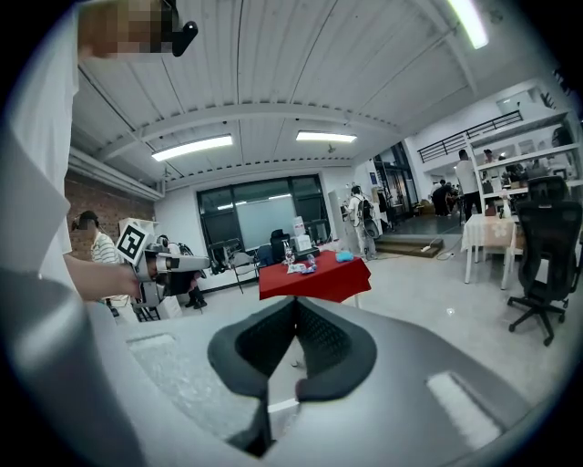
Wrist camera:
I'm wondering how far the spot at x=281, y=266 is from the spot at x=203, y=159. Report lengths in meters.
My estimate is 2.841 meters.
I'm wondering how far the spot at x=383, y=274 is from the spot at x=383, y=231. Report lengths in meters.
My estimate is 2.599 meters.
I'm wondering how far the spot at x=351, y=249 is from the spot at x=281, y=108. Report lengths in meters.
My estimate is 3.528 meters.
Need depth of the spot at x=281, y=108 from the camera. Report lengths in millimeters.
It's 1590 millimeters away.
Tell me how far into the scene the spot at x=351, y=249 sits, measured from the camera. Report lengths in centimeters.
Somewhere near 362.7 centimeters.
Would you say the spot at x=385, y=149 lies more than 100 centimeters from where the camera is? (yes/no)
yes
